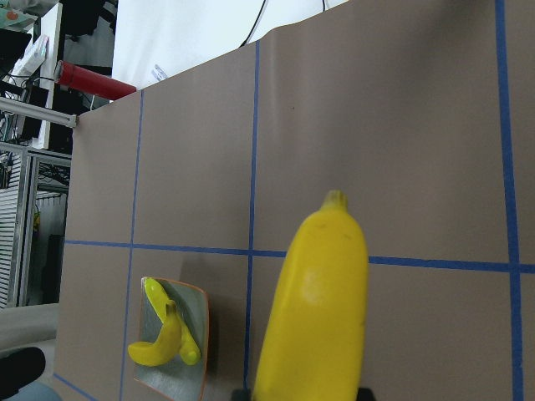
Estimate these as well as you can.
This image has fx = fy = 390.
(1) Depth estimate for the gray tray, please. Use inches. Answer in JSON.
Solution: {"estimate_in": 27.5}
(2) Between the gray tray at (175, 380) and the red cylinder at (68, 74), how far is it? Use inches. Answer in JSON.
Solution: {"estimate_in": 34.0}
